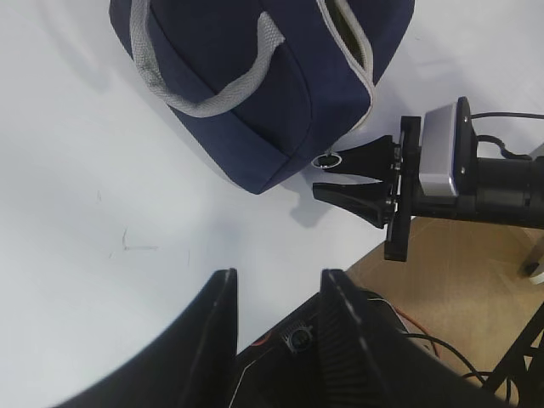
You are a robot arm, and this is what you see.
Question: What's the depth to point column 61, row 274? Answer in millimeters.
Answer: roughly 393 millimeters

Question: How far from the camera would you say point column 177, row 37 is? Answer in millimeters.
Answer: roughly 285 millimeters

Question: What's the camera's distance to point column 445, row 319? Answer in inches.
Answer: roughly 50.6 inches

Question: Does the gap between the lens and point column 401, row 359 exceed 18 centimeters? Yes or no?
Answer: no

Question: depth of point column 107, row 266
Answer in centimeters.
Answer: roughly 40.3 centimeters

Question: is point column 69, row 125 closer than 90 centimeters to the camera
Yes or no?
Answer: yes

